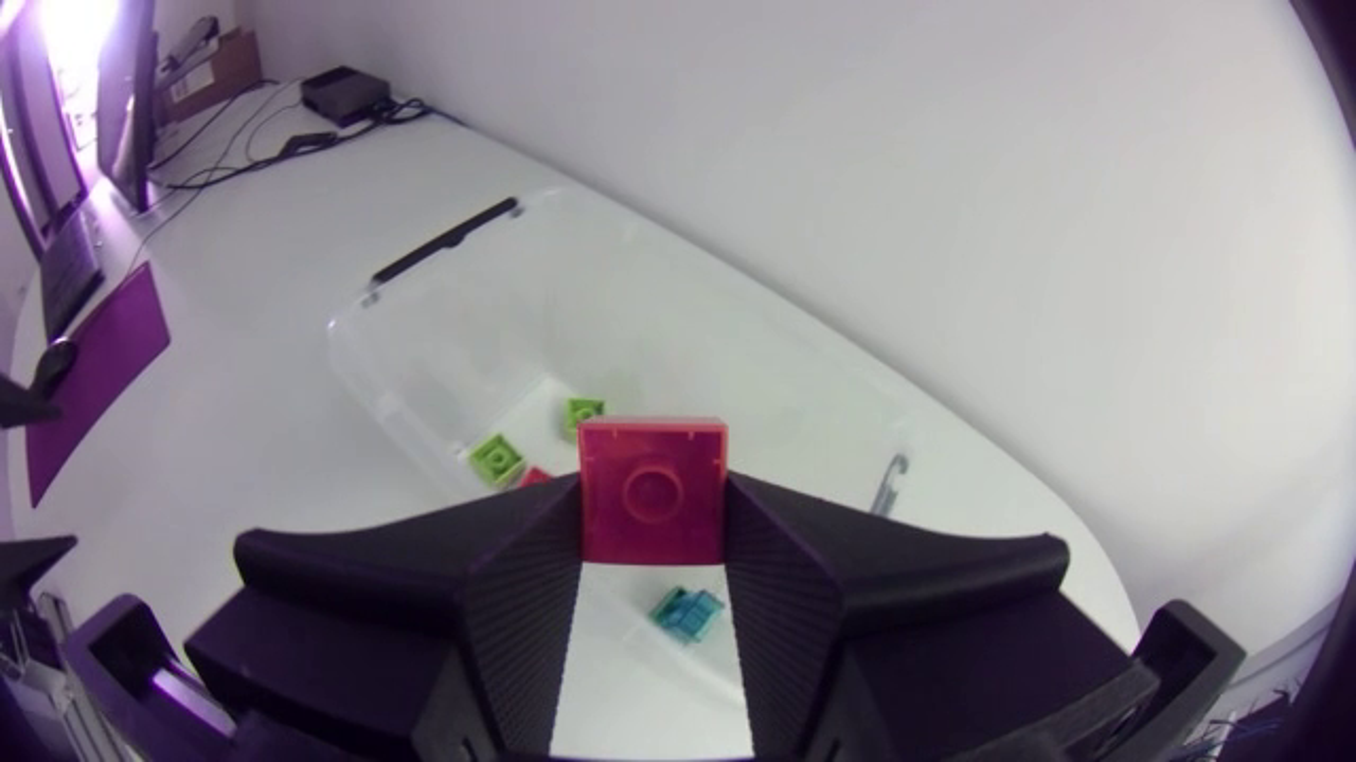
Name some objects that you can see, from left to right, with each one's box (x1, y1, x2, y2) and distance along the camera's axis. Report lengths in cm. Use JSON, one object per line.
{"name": "clear plastic bin", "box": [328, 188, 907, 508], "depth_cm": 35.1}
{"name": "green toy block", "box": [470, 434, 525, 489], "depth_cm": 34.5}
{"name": "green toy block", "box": [564, 398, 604, 440], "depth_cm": 38.7}
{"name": "teal toy block", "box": [650, 586, 725, 643], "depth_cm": 27.2}

